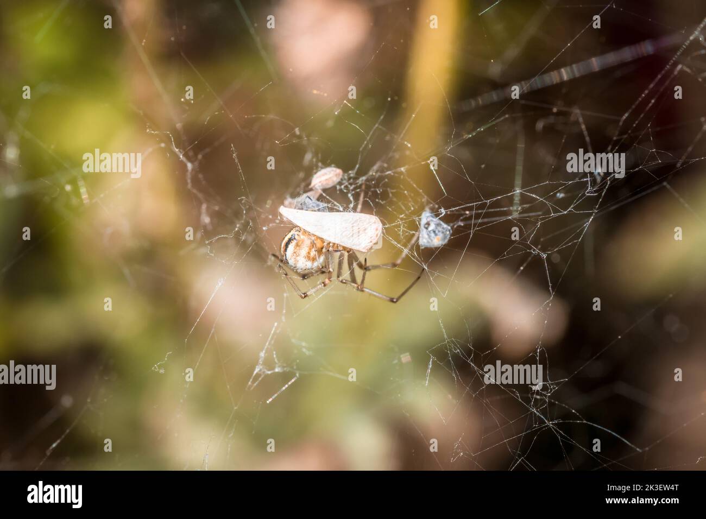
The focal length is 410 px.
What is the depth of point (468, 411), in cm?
3.4
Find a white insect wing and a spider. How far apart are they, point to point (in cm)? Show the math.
White insect wing: at (338, 227), depth ≈ 3.0 cm
Spider: at (331, 241), depth ≈ 3.0 cm
Difference in the image plane ≈ 0.1 cm
Depth difference = 3.0 − 3.0 = 0.0 cm
Total distance = √(difference in the image plane² + depth difference²) = √(0.1² + 0.0²) = 0.1 cm
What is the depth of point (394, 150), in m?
0.035
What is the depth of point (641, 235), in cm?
3.4
